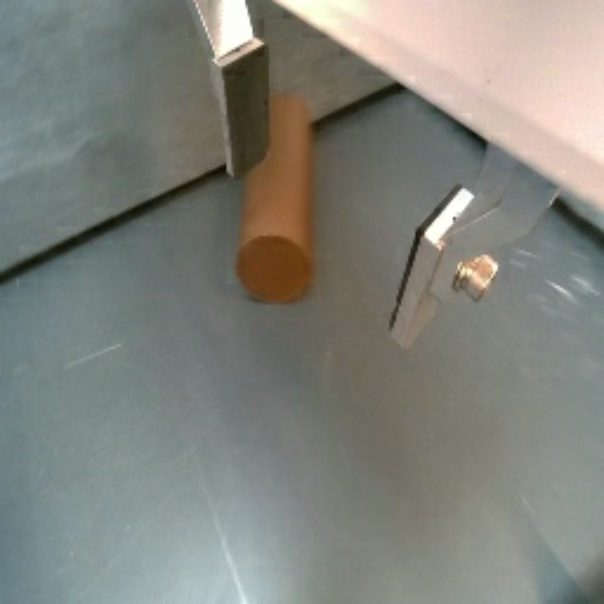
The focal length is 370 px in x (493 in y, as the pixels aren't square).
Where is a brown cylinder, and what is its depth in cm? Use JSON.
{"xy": [274, 251], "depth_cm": 18.6}
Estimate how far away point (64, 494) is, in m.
0.162
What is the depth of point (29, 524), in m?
0.156
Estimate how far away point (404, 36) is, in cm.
7.2
